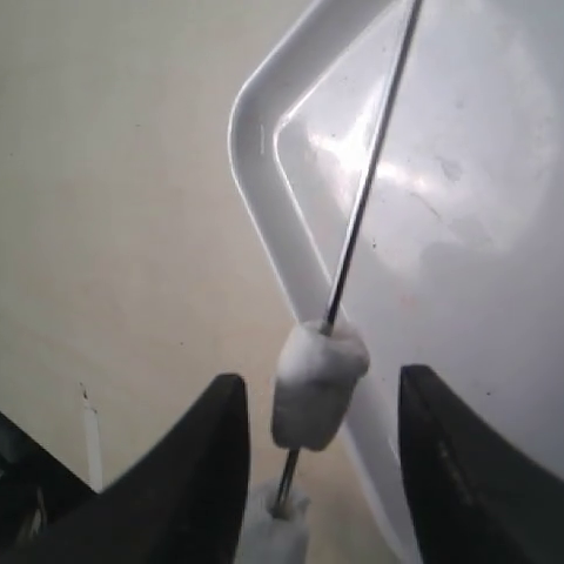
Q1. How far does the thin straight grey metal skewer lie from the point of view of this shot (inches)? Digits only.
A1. 7.2

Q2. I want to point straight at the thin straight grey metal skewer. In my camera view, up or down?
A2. up

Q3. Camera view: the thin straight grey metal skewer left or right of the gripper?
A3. right

